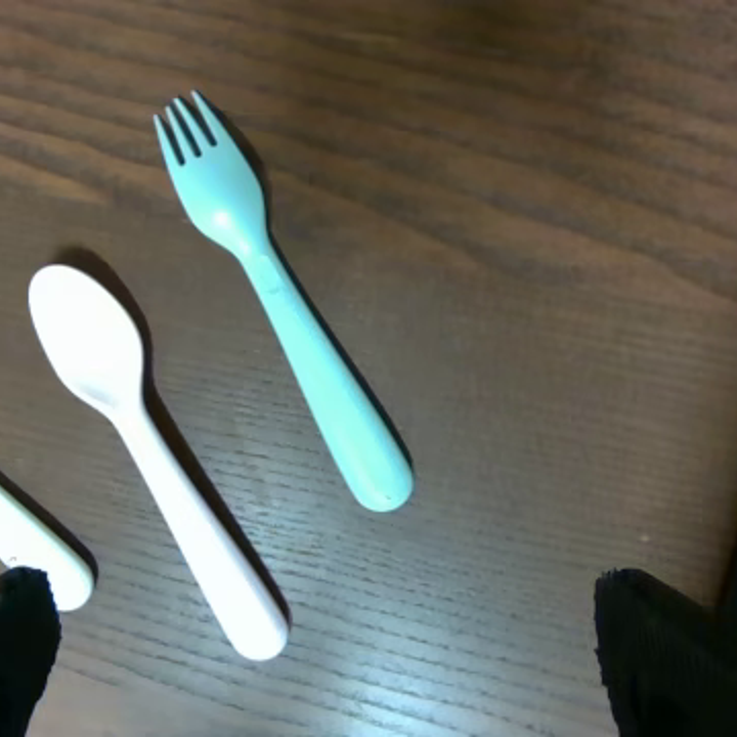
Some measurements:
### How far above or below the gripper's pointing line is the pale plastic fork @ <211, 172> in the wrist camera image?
In the gripper's frame, the pale plastic fork @ <211, 172> sits relative to its pointing line, up or down, at 34 mm up.

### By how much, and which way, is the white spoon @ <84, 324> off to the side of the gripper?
To be in line with the white spoon, the fingertips should slide 80 mm to the left.

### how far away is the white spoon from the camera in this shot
Measured from the camera, the white spoon is 231 mm away.

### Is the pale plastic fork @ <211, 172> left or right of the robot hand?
Compared with the jaws, the pale plastic fork @ <211, 172> is off to the left.

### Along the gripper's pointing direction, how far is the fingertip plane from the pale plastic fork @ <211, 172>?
The fingertips would draw even with the pale plastic fork @ <211, 172> after a forward move of 157 mm.

